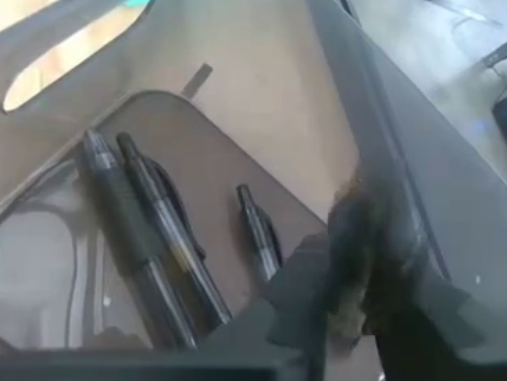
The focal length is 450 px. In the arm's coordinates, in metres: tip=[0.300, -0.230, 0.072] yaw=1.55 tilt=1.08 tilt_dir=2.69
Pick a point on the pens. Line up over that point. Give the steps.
Pens: at (149, 232)
Spot straight below the gripper: (195, 326)
Offset right in the picture: about -0.022 m
Offset up in the picture: about 0.030 m
Picture right, in the arm's axes = (cos(yaw), sin(yaw)) = (cos(1.55), sin(1.55)) = (0.021, 1.000)
Picture up, in the arm's axes = (-sin(yaw), cos(yaw)) = (-1.000, 0.021)
Move = offset right * picture right + offset up * picture up = -0.022 * (0.021, 1.000) + 0.030 * (-1.000, 0.021) = (-0.030, -0.021) m
New position = tip + move = (0.300, -0.230) + (-0.030, -0.021) = (0.270, -0.251) m
Distance to move = sqrt((-0.030)^2 + (-0.021)^2) = 0.037 m
Lined up before moving (within 0.02 m)? 0.037 >= 0.02, so no
